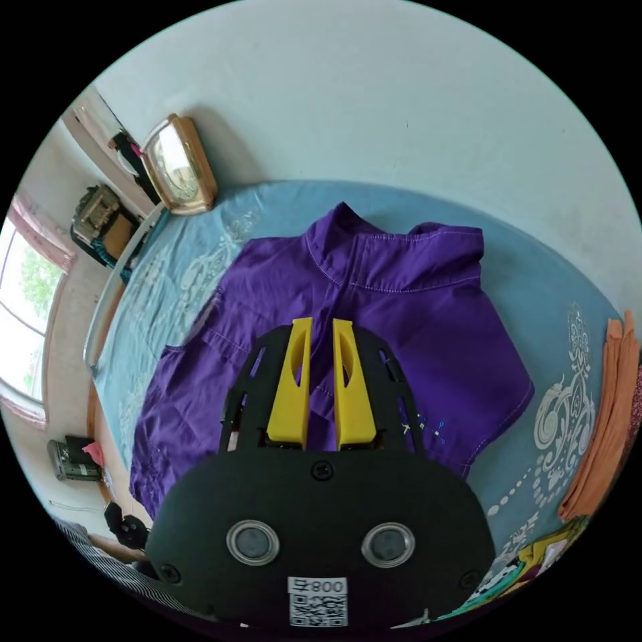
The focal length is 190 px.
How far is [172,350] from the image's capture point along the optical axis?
0.308m

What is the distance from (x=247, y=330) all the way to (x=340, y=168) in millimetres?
408

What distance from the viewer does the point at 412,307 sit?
219 millimetres

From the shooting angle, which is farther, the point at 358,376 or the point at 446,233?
the point at 446,233

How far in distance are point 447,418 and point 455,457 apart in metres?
0.053

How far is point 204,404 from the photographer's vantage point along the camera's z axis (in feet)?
0.874

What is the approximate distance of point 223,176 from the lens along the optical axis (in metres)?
0.463

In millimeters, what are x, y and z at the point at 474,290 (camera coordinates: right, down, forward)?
(197, -47, 198)

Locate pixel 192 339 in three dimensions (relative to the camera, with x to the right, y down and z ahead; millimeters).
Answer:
(-256, 25, 309)

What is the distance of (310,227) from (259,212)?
0.207 metres

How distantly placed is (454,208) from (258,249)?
1.266 feet

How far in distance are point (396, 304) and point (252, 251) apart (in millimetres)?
266

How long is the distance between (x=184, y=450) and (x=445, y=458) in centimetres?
40.5

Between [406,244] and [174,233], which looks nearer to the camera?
[406,244]

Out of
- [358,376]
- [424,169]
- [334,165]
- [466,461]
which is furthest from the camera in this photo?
[334,165]

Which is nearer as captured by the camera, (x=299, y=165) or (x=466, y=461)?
(x=466, y=461)

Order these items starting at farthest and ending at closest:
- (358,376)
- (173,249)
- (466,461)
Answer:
1. (173,249)
2. (466,461)
3. (358,376)

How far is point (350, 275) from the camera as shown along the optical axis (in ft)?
0.796

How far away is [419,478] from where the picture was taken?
0.041 metres

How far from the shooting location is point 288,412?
0.066m

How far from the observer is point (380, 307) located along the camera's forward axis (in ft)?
0.749

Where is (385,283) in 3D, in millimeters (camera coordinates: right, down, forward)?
(79, -55, 233)

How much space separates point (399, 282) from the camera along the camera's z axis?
0.226 meters
